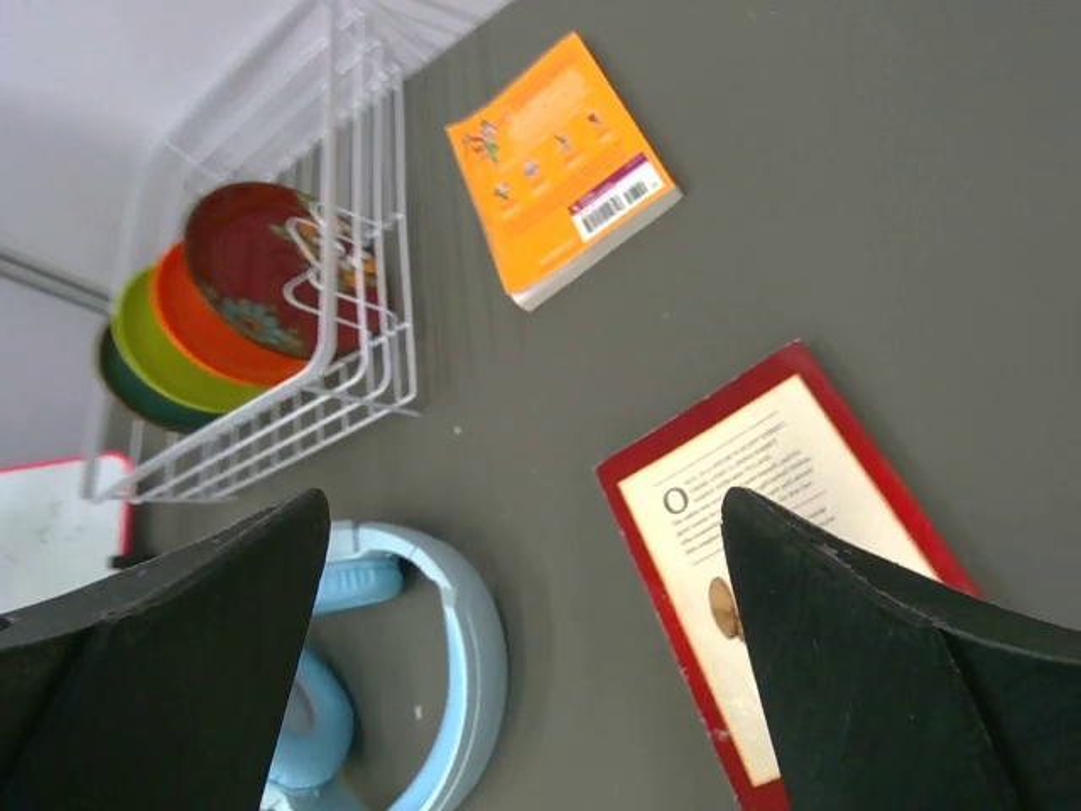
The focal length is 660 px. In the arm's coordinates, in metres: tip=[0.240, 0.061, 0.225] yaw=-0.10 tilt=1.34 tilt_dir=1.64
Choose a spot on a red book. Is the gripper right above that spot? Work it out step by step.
Red book: at (779, 435)
Where the gripper would land: (789, 603)
Gap right in the image ≈ 0.010 m
Gap up in the image ≈ 0.076 m
Image right, in the arm's axes = (cos(yaw), sin(yaw)) = (cos(-0.10), sin(-0.10)) = (0.995, -0.100)
Image up, in the arm's axes = (-sin(yaw), cos(yaw)) = (0.100, 0.995)
Move = gap right * image right + gap up * image up = 0.010 * (0.995, -0.100) + 0.076 * (0.100, 0.995) = (0.018, 0.075) m
Goal = tip + move = (0.240, 0.061) + (0.018, 0.075) = (0.258, 0.136) m
Length of the move = sqrt(0.018^2 + 0.075^2) = 0.077 m
Lined up (within 0.02 m)? 0.077 >= 0.02, so no
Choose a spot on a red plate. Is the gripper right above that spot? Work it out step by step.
Red plate: at (242, 252)
Where the gripper would land: (789, 603)
Gap right in the image ≈ -0.326 m
Gap up in the image ≈ 0.262 m
Image right, in the arm's axes = (cos(yaw), sin(yaw)) = (cos(-0.10), sin(-0.10)) = (0.995, -0.100)
Image up, in the arm's axes = (-sin(yaw), cos(yaw)) = (0.100, 0.995)
Move = gap right * image right + gap up * image up = -0.326 * (0.995, -0.100) + 0.262 * (0.100, 0.995) = (-0.298, 0.293) m
Goal = tip + move = (0.240, 0.061) + (-0.298, 0.293) = (-0.058, 0.354) m
Length of the move = sqrt((-0.298)^2 + 0.293^2) = 0.418 m
Lined up (within 0.02 m)? 0.418 >= 0.02, so no
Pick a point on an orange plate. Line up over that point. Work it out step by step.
Orange plate: at (190, 320)
Where the gripper would land: (789, 603)
Gap right in the image ≈ -0.378 m
Gap up in the image ≈ 0.220 m
Image right, in the arm's axes = (cos(yaw), sin(yaw)) = (cos(-0.10), sin(-0.10)) = (0.995, -0.100)
Image up, in the arm's axes = (-sin(yaw), cos(yaw)) = (0.100, 0.995)
Move = gap right * image right + gap up * image up = -0.378 * (0.995, -0.100) + 0.220 * (0.100, 0.995) = (-0.354, 0.257) m
Goal = tip + move = (0.240, 0.061) + (-0.354, 0.257) = (-0.114, 0.318) m
Length of the move = sqrt((-0.354)^2 + 0.257^2) = 0.437 m
Lined up to begin with (within 0.02 m)? 0.437 >= 0.02, so no
